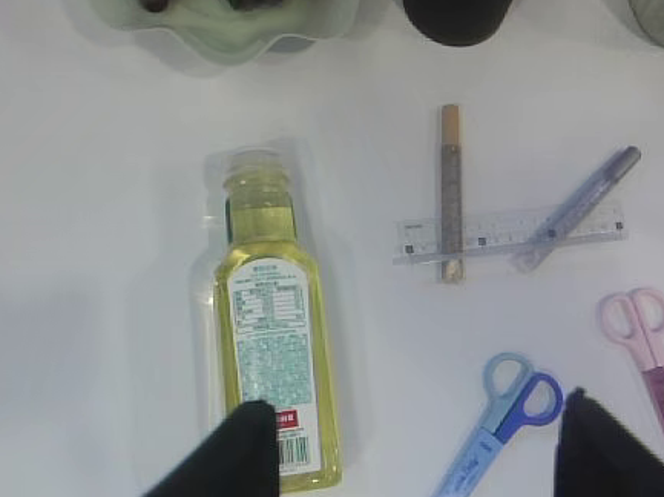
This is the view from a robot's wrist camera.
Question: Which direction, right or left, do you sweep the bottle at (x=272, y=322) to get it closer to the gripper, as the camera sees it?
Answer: right

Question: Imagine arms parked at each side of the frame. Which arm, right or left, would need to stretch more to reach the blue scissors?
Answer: left

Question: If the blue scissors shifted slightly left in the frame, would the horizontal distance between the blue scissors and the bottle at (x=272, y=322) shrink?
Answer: yes

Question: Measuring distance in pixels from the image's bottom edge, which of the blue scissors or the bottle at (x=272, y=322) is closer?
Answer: the blue scissors

